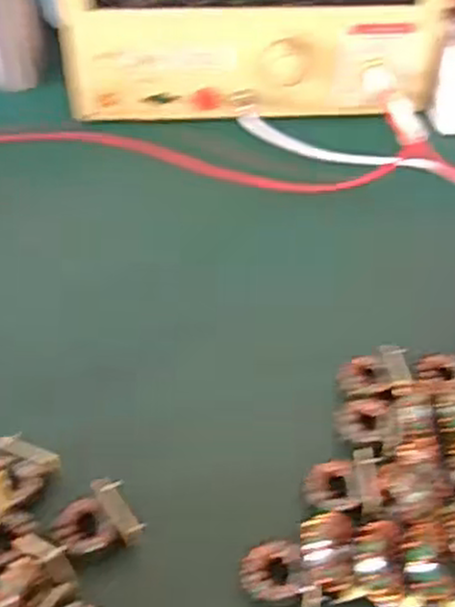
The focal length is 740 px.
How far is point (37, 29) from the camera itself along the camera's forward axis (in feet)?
2.254

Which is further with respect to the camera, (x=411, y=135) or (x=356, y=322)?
(x=356, y=322)

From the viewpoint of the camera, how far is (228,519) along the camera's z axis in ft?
2.617

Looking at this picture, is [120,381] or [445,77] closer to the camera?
[445,77]

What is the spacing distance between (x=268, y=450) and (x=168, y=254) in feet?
0.785

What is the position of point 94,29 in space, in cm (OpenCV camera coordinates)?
(-10.8, -22.3, 60.5)

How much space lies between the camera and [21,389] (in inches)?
28.13

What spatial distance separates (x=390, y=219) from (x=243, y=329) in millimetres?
194

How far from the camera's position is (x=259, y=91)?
0.648m

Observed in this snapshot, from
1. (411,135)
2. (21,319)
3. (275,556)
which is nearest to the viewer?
(275,556)

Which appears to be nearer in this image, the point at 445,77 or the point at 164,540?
the point at 445,77

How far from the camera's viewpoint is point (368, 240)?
785mm

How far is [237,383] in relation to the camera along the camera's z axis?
2.655 feet

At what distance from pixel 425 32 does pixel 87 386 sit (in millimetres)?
461

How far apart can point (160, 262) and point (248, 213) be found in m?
0.107

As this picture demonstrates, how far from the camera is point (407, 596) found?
1.229 ft

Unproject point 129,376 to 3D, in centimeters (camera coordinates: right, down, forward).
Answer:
(-10.1, 7.5, 77.6)

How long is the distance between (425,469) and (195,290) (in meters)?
0.433

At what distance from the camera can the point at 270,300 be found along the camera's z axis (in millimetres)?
805

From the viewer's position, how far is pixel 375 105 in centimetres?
67.1

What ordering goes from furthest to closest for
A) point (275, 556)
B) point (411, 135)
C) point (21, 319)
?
point (21, 319)
point (411, 135)
point (275, 556)

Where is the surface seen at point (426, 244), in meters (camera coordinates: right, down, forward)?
(0.208, -0.061, 0.769)

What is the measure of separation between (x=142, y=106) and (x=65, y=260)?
0.173 metres
